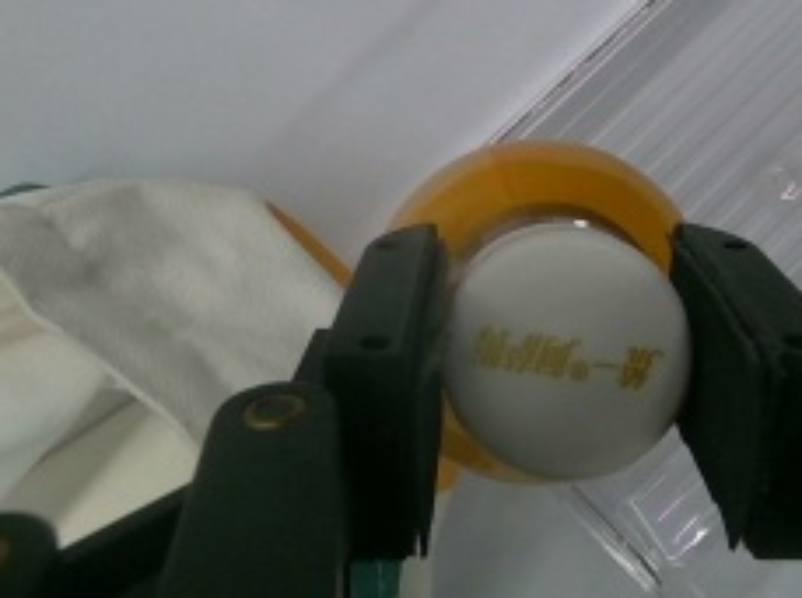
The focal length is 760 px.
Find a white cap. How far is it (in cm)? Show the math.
Location: (569, 333)
Endpoints: (567, 222), (567, 477)
Span in the image = 477 - 222 = 255 px
Real span ≈ 3.1 cm
Depth = focal length * real span / span in the image = 760 * 3.1 / 255 = 9.2 cm
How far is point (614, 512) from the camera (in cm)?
26.5
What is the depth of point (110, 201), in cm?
16.6
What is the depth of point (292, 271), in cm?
17.9
